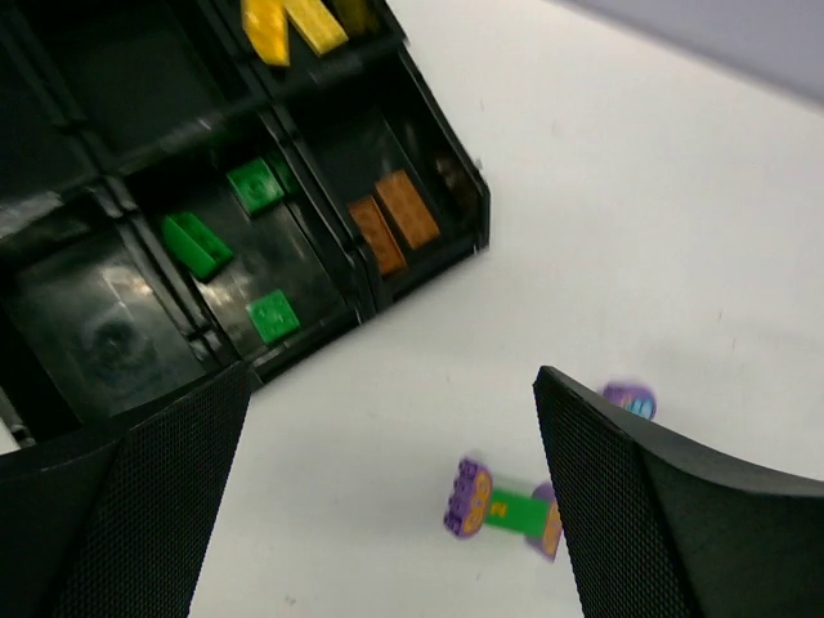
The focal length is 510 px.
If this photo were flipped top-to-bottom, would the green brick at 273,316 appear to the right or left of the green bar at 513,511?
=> Left
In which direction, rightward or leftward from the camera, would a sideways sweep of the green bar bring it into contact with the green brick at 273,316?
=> Leftward
